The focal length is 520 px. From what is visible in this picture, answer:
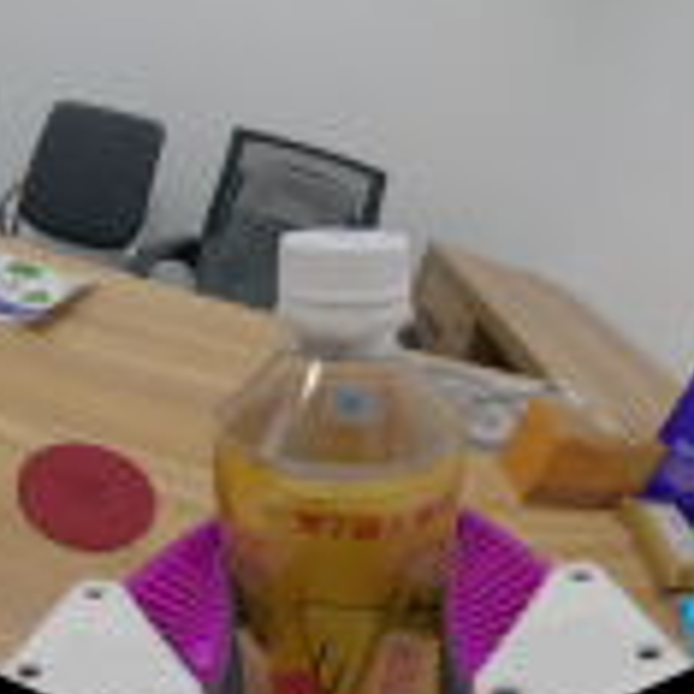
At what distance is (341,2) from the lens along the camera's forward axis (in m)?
1.323

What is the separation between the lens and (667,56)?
1.071 meters

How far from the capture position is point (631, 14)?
1212 millimetres

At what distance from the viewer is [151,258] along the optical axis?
1.009 m

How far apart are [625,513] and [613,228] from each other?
108.8cm

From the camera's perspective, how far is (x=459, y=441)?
0.335ft

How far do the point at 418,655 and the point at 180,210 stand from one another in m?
1.615

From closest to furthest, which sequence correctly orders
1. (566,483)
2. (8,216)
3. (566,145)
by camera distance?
(566,483) < (8,216) < (566,145)

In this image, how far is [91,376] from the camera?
1.245ft

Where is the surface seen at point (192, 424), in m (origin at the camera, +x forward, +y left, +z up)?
(0.379, 0.116, -0.060)

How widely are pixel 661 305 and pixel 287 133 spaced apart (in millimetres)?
1171

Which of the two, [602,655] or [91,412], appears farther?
[91,412]

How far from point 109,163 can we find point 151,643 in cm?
143.1

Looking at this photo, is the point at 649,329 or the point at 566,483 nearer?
the point at 566,483

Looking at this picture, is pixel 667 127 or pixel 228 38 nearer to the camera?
pixel 667 127

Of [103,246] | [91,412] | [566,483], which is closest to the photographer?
[91,412]

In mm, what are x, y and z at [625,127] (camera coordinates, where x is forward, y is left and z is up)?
(1255, -822, 622)

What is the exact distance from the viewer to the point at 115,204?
1268mm

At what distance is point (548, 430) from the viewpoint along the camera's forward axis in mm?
410

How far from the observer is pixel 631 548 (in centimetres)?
40.1

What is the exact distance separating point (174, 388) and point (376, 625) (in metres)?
0.345

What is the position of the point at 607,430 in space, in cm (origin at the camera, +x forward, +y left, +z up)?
(42.5, -23.6, -8.0)

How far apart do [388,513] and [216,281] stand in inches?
41.55
